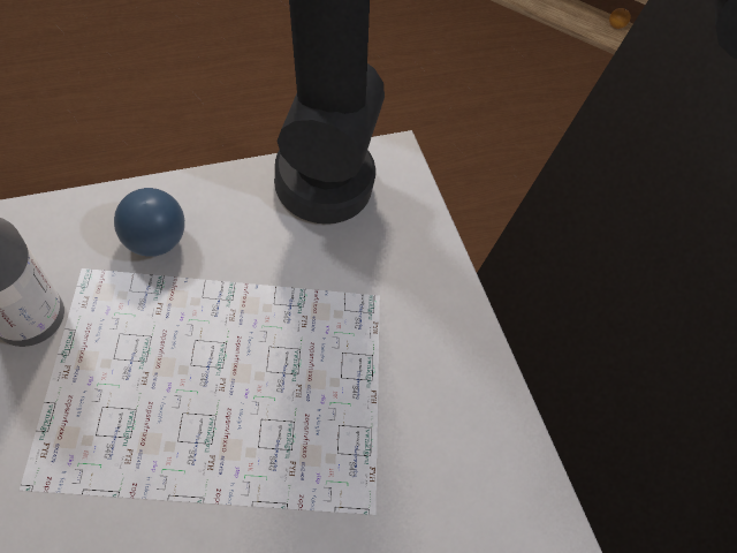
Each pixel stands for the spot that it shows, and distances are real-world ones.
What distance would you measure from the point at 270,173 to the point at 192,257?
0.438ft

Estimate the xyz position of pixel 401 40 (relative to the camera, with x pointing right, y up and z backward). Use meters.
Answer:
(0.095, 0.693, -1.846)

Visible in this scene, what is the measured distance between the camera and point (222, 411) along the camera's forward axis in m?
0.56

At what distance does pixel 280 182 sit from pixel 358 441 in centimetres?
27.3

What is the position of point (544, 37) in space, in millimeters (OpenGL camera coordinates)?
(535, 731, -1941)

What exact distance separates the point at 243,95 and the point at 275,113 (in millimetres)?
106

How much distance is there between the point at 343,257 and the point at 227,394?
185mm

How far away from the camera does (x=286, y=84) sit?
1.70 m

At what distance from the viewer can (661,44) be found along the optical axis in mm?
696

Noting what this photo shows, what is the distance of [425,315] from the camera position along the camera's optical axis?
0.63 m

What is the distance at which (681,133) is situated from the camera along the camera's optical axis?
69.7cm

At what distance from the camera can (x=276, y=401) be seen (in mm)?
567

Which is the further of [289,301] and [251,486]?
[289,301]

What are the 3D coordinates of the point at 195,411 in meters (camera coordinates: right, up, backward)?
(-0.155, -0.121, -0.551)

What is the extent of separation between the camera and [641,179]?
0.77 meters

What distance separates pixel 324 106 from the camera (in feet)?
1.78

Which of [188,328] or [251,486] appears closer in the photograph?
[251,486]

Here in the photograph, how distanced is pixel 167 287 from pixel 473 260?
101.8 cm

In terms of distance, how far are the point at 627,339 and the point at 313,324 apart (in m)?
0.47

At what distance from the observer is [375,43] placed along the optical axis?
182.6cm
